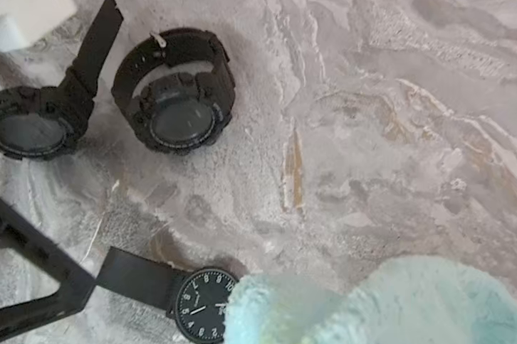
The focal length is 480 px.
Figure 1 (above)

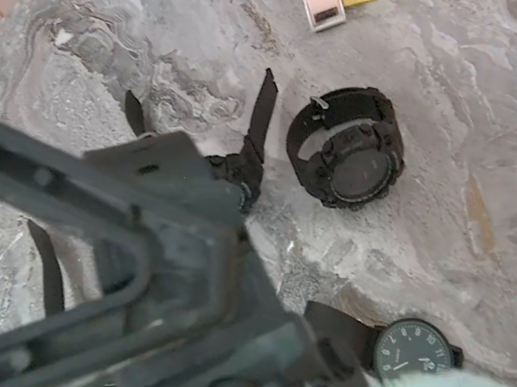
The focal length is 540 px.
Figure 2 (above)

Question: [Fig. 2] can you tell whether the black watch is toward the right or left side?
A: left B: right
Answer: B

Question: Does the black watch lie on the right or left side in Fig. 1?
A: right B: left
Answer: B

